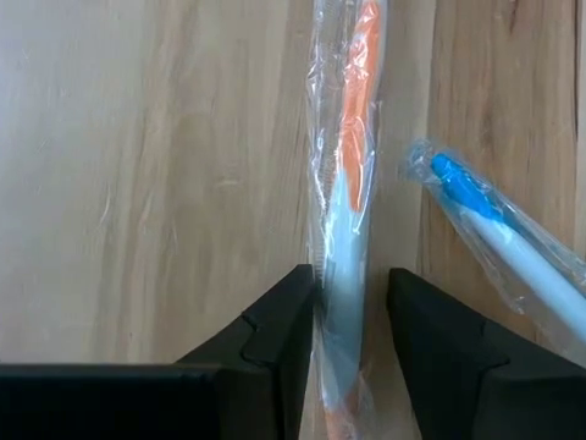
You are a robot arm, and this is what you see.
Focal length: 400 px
Suppose a light puff of air blows the orange accent at (349, 146) slightly toward the camera's right. Do the orange accent at (349, 146) and the blue-accented toothbrush at (509, 245) end up further apart or closer together?
closer together
With x increasing to the right across the image, is the x-coordinate of the orange accent at (349, 146) less than that of the blue-accented toothbrush at (509, 245)?
yes
